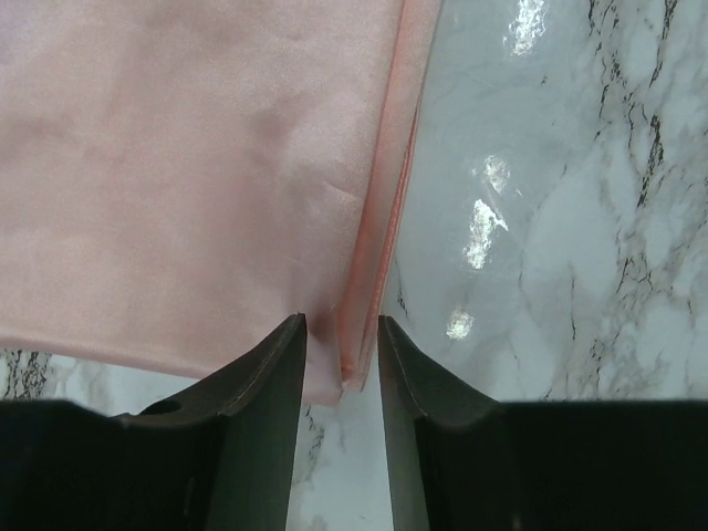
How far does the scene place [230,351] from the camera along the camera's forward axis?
0.560 feet

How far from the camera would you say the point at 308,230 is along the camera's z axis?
0.15m

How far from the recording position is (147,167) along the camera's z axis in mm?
155

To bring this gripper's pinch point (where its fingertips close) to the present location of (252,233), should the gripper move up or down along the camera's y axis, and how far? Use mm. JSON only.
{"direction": "up", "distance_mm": 32}

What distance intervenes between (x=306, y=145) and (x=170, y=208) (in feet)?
0.18

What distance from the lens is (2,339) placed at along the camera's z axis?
0.18m

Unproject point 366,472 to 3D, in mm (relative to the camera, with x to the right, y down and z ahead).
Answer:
(4, 92, 197)

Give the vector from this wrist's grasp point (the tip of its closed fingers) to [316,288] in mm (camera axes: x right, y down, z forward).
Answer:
(-8, -12, 10)

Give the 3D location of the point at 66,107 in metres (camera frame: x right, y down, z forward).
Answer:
(-0.101, -0.057, 0.150)

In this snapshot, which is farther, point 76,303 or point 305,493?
point 305,493

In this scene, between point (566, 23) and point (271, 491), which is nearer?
point (271, 491)

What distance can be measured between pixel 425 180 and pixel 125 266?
0.12 meters

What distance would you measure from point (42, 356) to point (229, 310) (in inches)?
3.55

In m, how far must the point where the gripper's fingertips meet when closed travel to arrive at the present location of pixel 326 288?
0.02

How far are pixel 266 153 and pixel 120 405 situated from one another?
13.1cm

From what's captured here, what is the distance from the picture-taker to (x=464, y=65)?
0.14 meters

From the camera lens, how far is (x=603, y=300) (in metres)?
0.17

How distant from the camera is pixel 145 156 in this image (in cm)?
15.4

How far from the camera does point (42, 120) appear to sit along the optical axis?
15.1cm

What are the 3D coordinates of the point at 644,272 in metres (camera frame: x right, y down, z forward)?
(0.108, 0.001, 0.162)

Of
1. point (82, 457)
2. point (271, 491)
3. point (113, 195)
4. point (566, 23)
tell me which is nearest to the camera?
point (82, 457)

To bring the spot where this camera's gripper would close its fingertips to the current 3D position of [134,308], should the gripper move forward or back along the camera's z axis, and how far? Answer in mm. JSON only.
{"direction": "forward", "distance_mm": 21}

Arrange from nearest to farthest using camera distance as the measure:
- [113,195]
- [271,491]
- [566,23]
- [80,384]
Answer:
[271,491] < [566,23] < [113,195] < [80,384]

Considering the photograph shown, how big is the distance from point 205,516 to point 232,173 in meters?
0.12

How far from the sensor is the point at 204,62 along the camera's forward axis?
5.61 inches

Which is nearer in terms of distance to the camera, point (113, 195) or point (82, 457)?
point (82, 457)

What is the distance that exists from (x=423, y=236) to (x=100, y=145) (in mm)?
121
